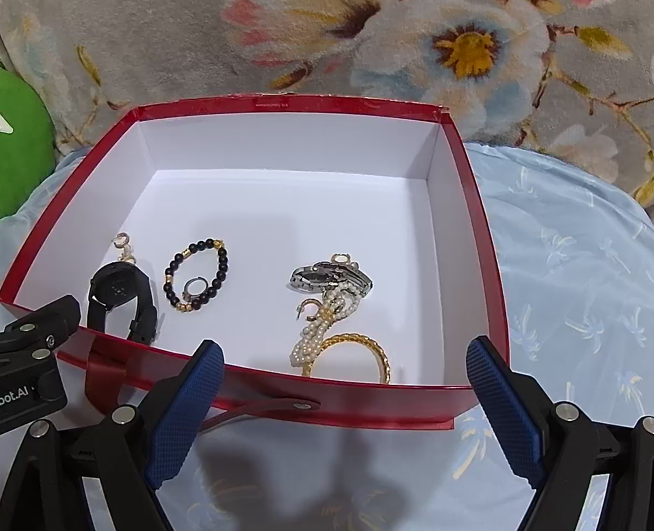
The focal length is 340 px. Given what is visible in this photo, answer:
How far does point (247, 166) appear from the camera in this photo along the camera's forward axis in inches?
13.68

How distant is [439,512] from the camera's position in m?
0.161

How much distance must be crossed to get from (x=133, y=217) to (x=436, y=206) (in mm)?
308

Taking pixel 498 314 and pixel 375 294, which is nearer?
pixel 498 314

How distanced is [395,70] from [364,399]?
1.066 ft

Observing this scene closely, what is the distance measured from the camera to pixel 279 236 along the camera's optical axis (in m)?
0.297

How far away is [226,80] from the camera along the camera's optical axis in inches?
13.77

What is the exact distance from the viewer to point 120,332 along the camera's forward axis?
0.239 metres

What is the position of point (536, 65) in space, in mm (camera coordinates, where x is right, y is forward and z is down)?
(225, 268, -217)

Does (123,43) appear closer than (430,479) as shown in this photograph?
No

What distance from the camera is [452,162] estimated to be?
25.1 cm

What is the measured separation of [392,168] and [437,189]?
0.189 feet

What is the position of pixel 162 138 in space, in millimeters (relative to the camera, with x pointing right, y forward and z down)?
(-183, 322, -137)

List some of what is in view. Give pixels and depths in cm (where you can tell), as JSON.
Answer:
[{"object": "silver watch", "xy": [328, 278], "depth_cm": 25.6}, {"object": "gold bangle", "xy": [360, 351]}, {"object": "pearl strand", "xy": [322, 329]}]

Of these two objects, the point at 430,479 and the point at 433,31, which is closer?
the point at 430,479

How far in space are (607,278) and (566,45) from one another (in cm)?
25.9

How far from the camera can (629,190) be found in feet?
1.082

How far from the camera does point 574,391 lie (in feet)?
0.688
